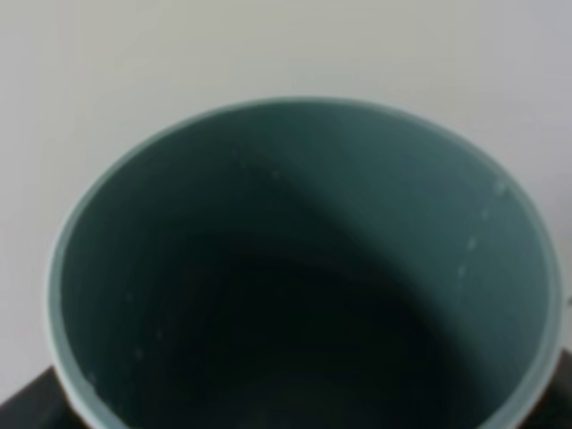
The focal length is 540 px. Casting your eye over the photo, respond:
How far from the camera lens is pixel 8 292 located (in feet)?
0.773

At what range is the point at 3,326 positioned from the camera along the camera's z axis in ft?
0.754

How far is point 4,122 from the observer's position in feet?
0.889

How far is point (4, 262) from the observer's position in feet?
0.793
